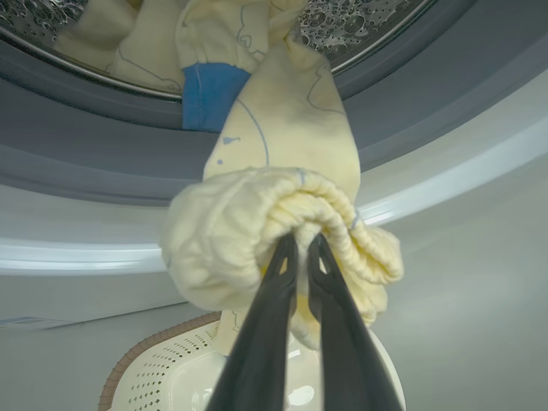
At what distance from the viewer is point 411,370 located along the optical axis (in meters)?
0.473

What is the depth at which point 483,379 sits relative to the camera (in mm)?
473

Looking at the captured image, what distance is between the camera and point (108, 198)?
20.7 centimetres

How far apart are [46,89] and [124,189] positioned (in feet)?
0.346

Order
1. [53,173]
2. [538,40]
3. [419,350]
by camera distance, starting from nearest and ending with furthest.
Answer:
[538,40] < [53,173] < [419,350]

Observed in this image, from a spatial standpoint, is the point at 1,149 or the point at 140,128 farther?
the point at 140,128

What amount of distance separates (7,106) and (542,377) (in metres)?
0.865

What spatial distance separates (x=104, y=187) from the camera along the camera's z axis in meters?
0.211

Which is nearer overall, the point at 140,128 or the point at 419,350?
the point at 140,128

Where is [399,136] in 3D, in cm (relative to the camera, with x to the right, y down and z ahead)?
(8.7, -4.8, 18.4)

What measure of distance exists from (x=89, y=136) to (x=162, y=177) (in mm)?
66

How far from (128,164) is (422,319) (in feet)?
1.829

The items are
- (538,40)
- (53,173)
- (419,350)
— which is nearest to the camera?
(538,40)

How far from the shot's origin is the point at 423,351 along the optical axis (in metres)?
0.490

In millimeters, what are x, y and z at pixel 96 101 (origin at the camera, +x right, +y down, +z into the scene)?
(-150, -88, 245)

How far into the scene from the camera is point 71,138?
22.0cm

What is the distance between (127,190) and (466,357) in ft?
2.047

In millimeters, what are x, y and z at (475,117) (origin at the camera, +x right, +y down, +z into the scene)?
(142, -62, 180)

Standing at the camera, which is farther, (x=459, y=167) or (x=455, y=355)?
(x=455, y=355)

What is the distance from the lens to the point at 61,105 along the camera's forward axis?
232mm

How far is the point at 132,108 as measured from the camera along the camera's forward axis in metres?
0.253

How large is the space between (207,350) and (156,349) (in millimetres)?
82

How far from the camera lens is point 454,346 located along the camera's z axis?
0.497 metres
